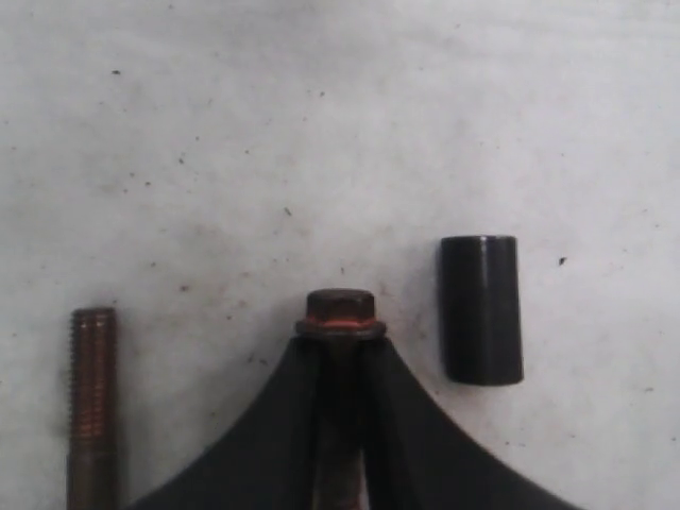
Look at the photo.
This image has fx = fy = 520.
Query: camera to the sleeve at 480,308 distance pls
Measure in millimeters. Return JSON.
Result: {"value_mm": 118}
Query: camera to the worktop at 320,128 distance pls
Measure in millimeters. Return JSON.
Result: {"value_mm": 127}
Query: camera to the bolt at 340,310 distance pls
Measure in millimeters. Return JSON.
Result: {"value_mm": 110}
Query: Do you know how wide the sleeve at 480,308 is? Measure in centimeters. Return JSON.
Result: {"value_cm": 1.9}
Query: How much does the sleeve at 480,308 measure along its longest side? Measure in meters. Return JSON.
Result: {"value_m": 0.034}
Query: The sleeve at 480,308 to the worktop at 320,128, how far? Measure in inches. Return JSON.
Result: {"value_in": 2.2}
